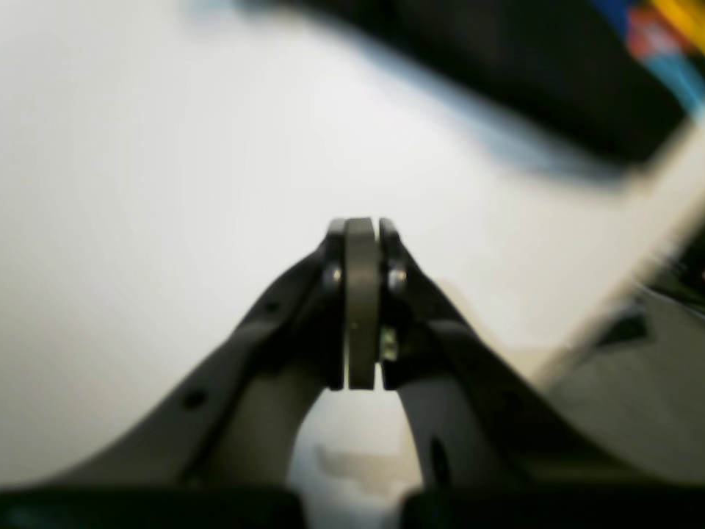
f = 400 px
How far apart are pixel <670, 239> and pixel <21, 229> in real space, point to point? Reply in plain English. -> ~35.1 centimeters
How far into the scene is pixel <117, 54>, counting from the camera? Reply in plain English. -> Depth: 21.1 centimeters.
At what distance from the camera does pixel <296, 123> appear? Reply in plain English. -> Around 18.4 centimeters.
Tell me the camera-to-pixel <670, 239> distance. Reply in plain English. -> Looks like 14.8 centimeters.
